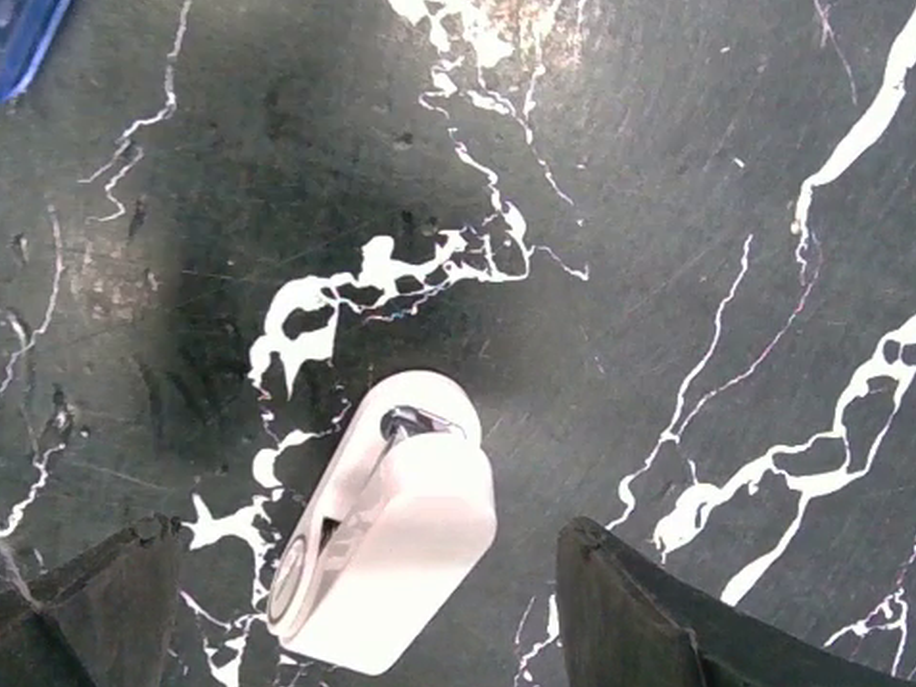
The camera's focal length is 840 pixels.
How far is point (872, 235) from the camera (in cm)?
18.0
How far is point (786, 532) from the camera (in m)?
0.213
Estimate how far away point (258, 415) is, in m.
0.184
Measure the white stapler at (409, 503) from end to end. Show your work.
Physical size ≈ 6.5 cm
Opposite edges: (327, 662), (466, 394)
Apparent size = √((466 - 327)² + (662 - 394)²) = 302 px
